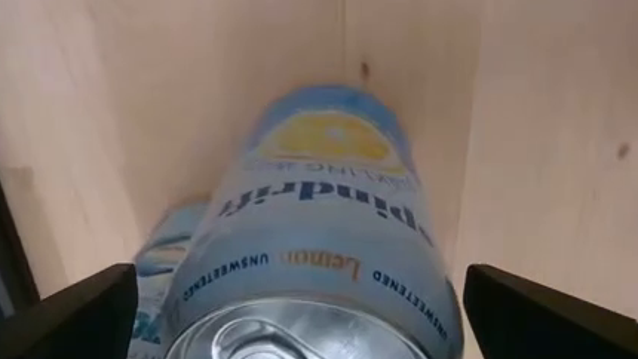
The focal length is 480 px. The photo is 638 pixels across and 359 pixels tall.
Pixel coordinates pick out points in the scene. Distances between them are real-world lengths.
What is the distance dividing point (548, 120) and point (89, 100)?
0.18 m

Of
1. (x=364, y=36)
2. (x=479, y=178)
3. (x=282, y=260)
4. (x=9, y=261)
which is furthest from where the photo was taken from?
(x=9, y=261)

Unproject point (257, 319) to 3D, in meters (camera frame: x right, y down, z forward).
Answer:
(-0.011, 0.024, 0.080)

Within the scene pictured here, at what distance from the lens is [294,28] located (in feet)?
0.58

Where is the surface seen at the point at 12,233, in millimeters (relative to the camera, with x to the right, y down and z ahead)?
(-150, 26, 219)

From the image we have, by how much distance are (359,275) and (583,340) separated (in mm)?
37

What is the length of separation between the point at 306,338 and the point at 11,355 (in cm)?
4.5

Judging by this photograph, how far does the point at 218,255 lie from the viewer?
0.287 ft

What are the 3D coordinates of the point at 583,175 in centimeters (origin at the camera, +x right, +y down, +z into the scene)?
(10.1, -0.1, 19.6)

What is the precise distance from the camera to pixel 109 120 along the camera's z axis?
0.20 metres

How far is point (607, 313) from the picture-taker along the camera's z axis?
0.08 metres

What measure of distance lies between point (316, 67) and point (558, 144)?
3.77 inches

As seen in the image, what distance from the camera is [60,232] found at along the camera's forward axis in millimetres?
220

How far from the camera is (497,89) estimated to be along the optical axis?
183mm

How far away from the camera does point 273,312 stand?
7.9cm

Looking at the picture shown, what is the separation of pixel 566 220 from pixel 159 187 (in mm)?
170

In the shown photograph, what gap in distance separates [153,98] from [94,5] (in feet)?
0.13

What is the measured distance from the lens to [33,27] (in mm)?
180

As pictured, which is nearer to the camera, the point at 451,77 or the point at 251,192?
the point at 251,192

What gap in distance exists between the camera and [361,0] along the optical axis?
6.78 inches

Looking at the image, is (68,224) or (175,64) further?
(68,224)

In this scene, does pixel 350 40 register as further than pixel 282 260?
Yes

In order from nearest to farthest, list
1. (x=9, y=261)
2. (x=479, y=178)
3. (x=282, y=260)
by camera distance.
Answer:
1. (x=282, y=260)
2. (x=479, y=178)
3. (x=9, y=261)
